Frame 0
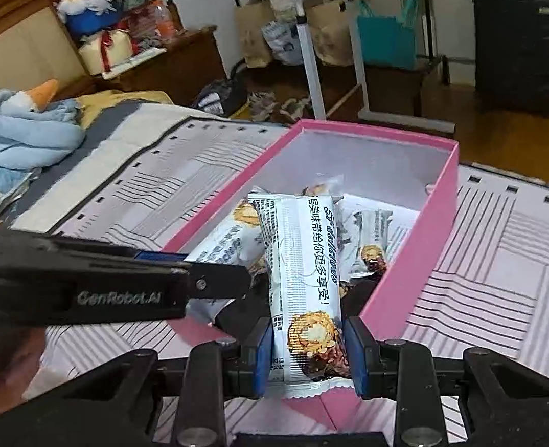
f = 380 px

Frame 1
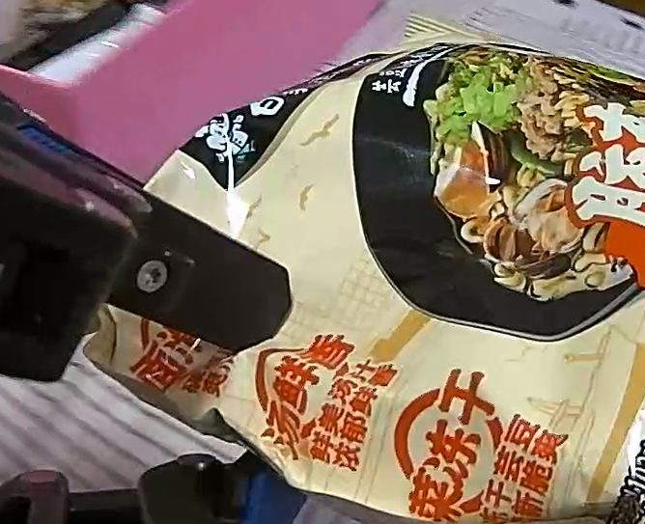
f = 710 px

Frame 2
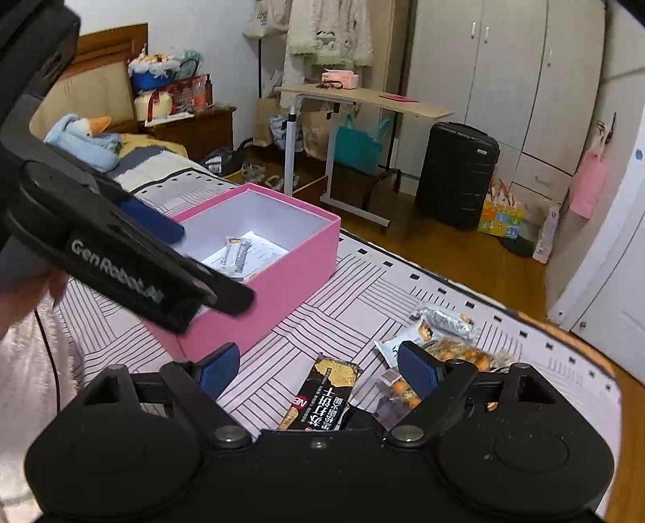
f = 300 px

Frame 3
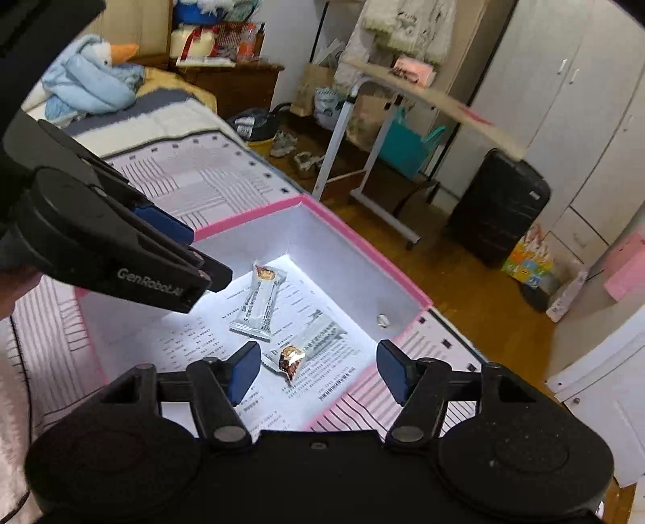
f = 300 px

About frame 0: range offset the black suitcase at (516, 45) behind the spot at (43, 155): 25.7 centimeters
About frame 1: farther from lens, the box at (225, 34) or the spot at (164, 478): The box at (225, 34)
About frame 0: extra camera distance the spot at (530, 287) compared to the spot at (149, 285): 18.5 centimeters
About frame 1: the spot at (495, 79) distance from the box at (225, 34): 23.0 centimeters
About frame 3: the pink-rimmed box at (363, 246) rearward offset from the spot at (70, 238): 27.3 centimeters
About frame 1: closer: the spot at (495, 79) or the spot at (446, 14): The spot at (495, 79)
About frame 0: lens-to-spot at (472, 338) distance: 30.8 centimeters
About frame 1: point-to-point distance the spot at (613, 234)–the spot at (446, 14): 41.4 centimeters
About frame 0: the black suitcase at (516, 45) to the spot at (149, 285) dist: 152.4 centimeters
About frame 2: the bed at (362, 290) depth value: 48.4 centimeters
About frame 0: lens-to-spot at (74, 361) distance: 39.8 centimeters
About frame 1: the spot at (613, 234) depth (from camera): 11.7 centimeters
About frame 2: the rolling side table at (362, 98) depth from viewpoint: 85.3 centimeters
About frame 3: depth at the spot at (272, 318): 37.6 centimeters
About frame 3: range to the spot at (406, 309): 32.7 centimeters
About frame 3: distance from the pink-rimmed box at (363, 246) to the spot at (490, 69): 142.5 centimeters
